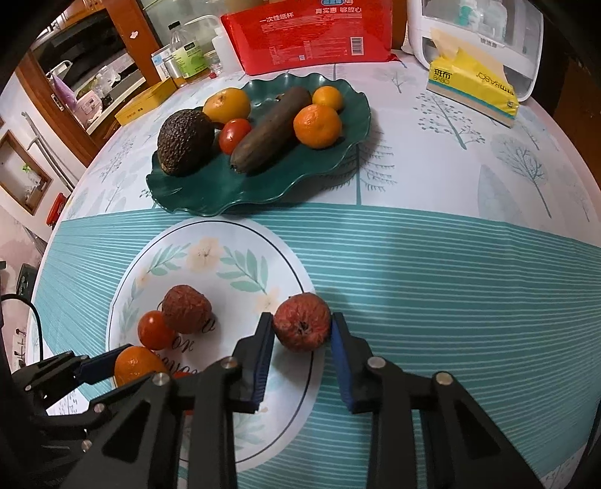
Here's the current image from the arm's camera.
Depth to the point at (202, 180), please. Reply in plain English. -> Somewhere near 0.200 m.
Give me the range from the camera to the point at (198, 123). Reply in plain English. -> Its depth is about 0.177 m.
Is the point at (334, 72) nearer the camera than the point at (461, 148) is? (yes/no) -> No.
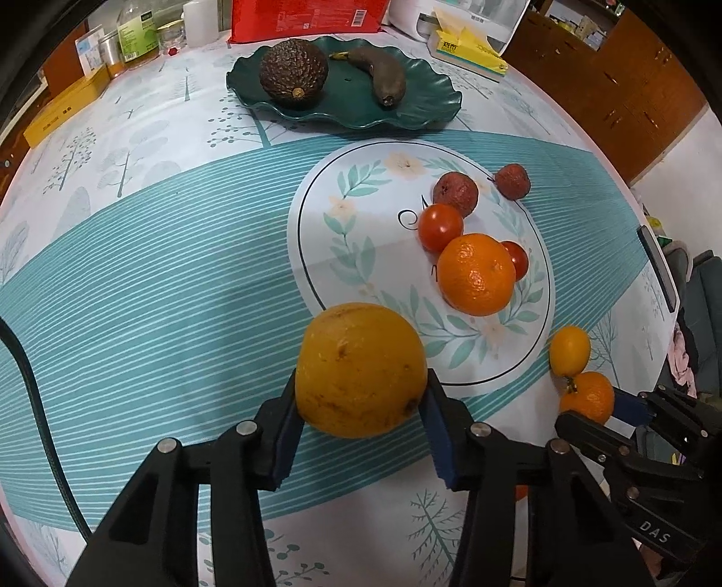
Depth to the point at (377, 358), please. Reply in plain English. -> Somewhere near 0.090 m.
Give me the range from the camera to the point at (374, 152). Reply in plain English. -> Its depth is about 0.192 m.
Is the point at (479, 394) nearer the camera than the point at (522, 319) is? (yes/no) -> Yes.
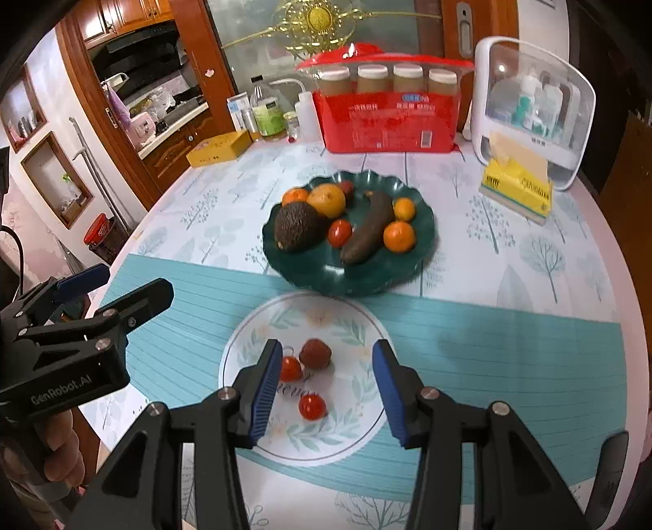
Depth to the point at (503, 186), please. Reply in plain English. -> Somewhere near 0.318 m.
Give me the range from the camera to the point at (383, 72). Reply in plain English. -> Its depth is about 0.316 m.
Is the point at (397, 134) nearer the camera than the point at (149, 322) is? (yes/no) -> No.
